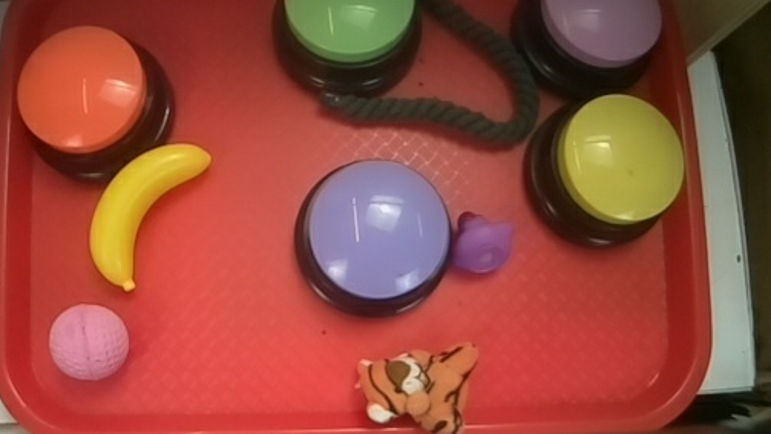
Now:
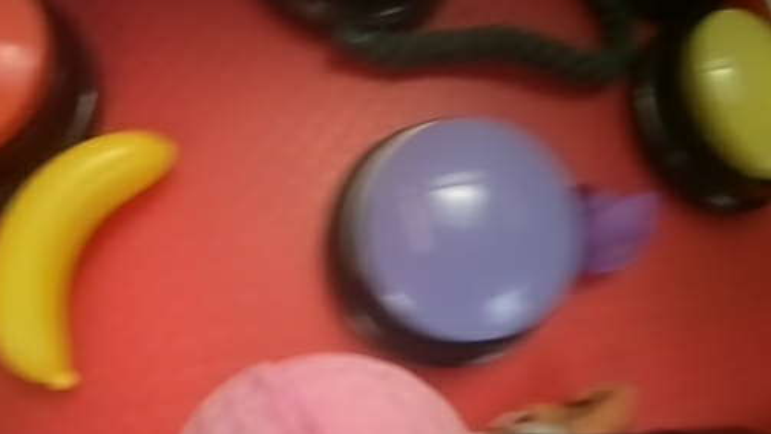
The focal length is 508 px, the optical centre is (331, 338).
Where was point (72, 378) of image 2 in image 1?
[133, 285]
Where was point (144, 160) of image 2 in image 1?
[191, 163]
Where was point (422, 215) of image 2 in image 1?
[348, 217]
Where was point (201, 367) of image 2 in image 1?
[210, 293]
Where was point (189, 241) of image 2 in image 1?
[214, 215]
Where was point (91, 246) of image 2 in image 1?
[154, 209]
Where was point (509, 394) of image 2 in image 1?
[402, 341]
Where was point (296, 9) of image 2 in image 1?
[303, 75]
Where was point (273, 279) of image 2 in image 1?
[262, 246]
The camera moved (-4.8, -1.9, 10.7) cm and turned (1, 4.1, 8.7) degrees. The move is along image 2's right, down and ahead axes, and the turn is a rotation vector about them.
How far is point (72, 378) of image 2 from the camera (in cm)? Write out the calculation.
In image 1: (133, 285)
Lens distortion: small
Without the rotation = (133, 285) rotated by (-1, -4.1, -8.7) degrees = (85, 327)
Shift in y = 327 - 378 = -51 px
Pixels from centre = 327 - 338 = -11 px
Depth = (focal length * move down - pixels from centre * move ahead) / shift = (508 * (-1.9) - (-11) * 10.7) / (-51) = (-965.2 - (-117.7)) / (-51) = -847.5 / (-51) = 16.6 cm
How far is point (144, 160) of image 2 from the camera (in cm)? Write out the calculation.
In image 1: (191, 163)
Lens distortion: small
Without the rotation = (191, 163) rotated by (-1, -4.1, -8.7) degrees = (127, 195)
Shift in y = 195 - 160 = 35 px
Pixels from centre = 195 - 338 = -143 px
Depth = (focal length * move down - pixels from centre * move ahead) / shift = (508 * (-1.9) - (-143) * 10.7) / 35 = (-965.2 - (-1530.1)) / 35 = 564.9 / 35 = 16.1 cm
